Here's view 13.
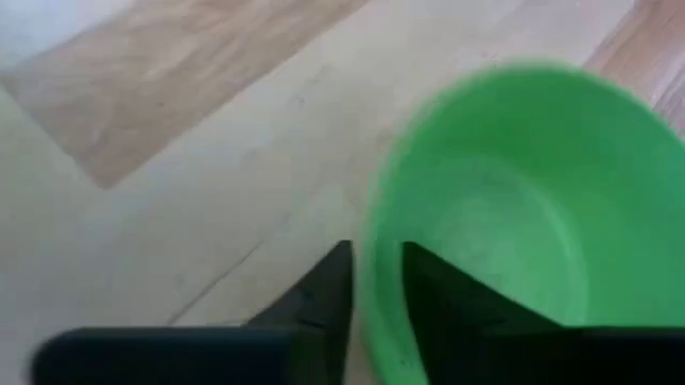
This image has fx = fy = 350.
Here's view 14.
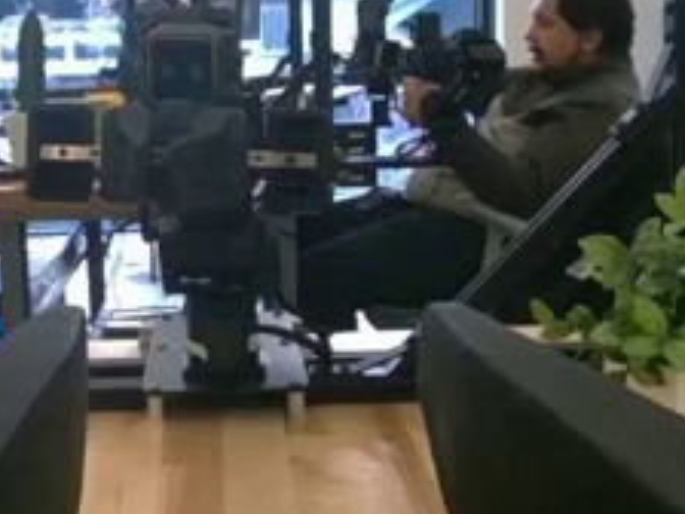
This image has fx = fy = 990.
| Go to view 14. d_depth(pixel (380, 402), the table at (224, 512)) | 0.180 m. |
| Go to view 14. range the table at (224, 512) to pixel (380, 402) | 0.209 m. |
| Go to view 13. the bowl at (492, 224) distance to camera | 0.129 m. |
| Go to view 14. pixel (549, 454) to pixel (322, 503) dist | 0.548 m. |
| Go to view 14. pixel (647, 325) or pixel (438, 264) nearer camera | Pixel (647, 325). |
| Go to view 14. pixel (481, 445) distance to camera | 0.095 m. |
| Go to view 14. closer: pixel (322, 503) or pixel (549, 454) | Pixel (549, 454). |
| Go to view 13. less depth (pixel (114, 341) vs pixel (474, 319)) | Pixel (114, 341). |
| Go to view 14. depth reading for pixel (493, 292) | 0.786 m. |
